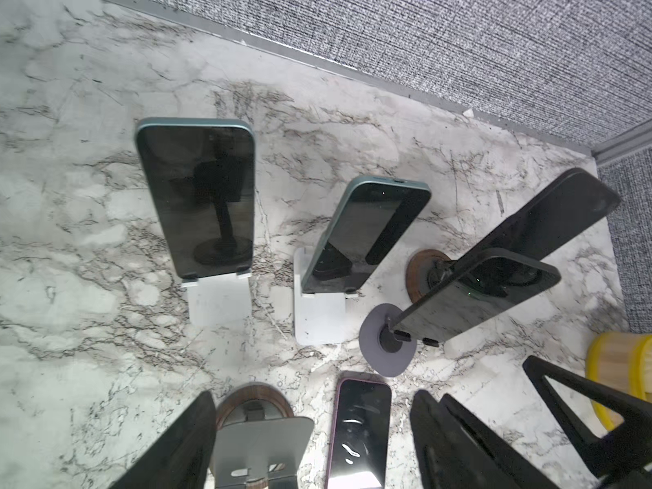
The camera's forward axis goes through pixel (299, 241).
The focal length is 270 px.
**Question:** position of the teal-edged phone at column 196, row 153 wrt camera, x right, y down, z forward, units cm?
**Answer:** (-7.1, -5.6, 17.2)

